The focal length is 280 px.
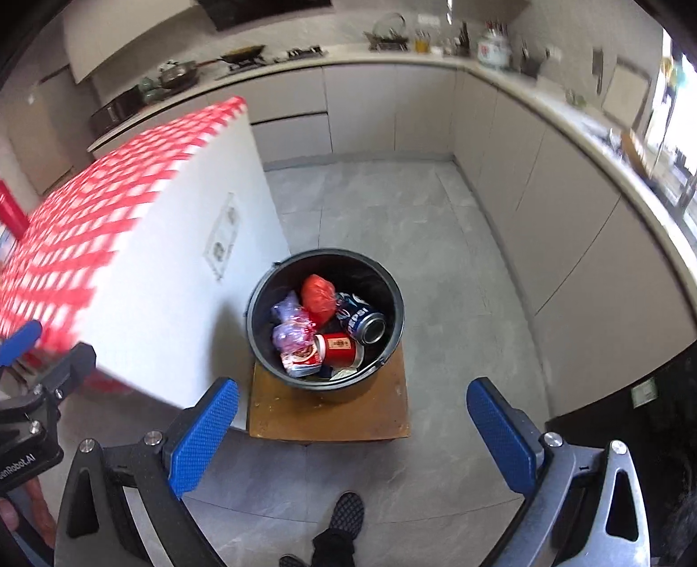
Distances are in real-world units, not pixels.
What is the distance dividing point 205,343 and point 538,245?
118.5 cm

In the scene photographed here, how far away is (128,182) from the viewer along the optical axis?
35.3 centimetres

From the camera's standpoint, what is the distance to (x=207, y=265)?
1.507 feet

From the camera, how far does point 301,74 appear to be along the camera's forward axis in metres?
1.305

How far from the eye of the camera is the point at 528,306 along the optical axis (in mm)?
1054

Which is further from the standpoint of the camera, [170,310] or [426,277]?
[426,277]

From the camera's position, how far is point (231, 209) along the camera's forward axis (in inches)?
22.09

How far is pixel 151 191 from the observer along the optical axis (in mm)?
308

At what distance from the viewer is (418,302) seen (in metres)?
1.186

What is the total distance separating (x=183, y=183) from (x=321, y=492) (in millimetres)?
991

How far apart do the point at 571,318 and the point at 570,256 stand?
22.0cm

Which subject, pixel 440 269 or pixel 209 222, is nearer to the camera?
pixel 209 222

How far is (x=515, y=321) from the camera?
1.086m

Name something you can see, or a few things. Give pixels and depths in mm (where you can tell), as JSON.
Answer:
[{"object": "red paper cup", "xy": [340, 348], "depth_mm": 471}, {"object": "blue Pepsi can", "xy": [362, 318], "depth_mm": 446}, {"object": "black bucket", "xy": [259, 300], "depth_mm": 434}, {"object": "red checked cloth", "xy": [103, 206]}, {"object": "red crumpled bag", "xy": [318, 296], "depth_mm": 469}, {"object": "low wooden stool", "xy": [322, 413], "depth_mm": 542}]

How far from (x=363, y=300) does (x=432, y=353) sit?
682mm

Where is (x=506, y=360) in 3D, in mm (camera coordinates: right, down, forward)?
(668, 314, 988)

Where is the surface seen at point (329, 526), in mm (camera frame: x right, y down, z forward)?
(-66, 797, 641)

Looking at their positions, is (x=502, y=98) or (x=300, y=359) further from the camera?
(x=502, y=98)
